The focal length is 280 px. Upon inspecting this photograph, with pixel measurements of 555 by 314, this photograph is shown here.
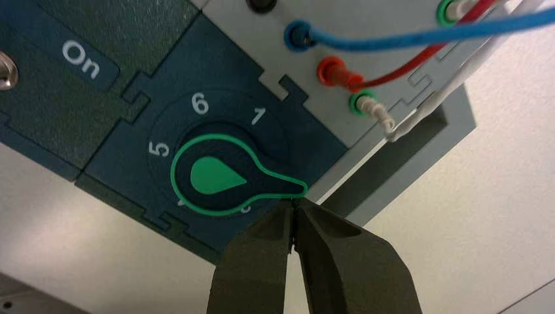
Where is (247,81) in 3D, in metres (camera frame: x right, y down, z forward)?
(-0.014, -0.035, 0.133)

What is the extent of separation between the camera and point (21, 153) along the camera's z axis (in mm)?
136

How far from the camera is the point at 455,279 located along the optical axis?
335mm

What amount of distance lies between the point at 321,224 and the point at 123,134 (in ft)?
0.343

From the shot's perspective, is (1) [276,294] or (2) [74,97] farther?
(2) [74,97]

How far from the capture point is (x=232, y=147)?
12.5 centimetres

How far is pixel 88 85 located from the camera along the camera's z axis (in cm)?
12.6

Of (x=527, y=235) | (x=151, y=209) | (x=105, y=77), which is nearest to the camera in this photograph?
(x=105, y=77)

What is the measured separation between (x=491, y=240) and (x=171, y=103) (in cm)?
36.7

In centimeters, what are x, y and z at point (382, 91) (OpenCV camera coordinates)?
(5.4, -3.2, 14.2)

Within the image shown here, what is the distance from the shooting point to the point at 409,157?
160 mm

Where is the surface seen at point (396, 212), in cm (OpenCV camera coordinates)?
(12.3, 5.9, 28.4)

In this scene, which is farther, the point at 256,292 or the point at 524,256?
the point at 524,256

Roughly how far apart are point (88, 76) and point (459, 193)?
32.4cm

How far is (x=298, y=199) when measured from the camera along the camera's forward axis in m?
0.129

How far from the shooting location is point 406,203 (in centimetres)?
28.1

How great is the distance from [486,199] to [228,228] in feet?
0.914

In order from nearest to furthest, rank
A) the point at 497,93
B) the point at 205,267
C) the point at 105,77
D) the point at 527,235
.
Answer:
the point at 105,77 → the point at 497,93 → the point at 205,267 → the point at 527,235

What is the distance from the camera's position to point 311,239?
99 millimetres

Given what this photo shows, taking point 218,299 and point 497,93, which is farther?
point 497,93

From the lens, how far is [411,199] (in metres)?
0.280

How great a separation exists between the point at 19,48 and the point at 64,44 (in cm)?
1.8

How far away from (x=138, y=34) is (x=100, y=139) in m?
0.054
